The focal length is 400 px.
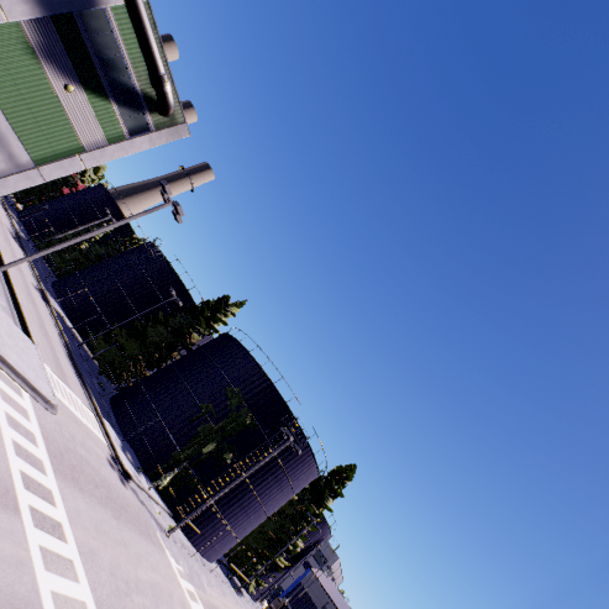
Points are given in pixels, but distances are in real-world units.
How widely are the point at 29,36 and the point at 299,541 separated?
53903 mm

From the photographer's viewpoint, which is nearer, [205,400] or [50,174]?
[50,174]

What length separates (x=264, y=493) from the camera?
35.3m

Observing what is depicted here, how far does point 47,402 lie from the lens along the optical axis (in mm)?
19870

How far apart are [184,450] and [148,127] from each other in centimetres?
2453

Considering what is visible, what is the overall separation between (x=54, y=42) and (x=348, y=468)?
156 ft

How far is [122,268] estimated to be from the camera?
49.2 m

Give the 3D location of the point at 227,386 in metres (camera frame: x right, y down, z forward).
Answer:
(-6.68, 7.37, 35.87)

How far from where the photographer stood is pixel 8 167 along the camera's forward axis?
2579cm

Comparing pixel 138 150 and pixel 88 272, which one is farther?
pixel 88 272

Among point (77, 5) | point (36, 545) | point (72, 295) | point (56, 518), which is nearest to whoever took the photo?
point (36, 545)

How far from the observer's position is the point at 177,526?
26.6m

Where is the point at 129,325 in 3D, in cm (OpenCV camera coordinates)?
(-1973, 252, 4701)

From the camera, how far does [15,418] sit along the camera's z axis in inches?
615

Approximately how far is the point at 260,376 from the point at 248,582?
24086 mm

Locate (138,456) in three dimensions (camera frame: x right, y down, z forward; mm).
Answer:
(-12964, 12136, 32379)

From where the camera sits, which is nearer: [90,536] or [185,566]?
[90,536]

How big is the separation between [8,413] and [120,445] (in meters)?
15.3

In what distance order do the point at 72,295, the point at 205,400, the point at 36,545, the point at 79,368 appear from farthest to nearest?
1. the point at 72,295
2. the point at 205,400
3. the point at 79,368
4. the point at 36,545

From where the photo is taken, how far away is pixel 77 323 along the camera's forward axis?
45.6m

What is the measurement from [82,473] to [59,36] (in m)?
23.6

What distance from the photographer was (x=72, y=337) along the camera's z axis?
39.7 m

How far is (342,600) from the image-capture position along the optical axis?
246 ft
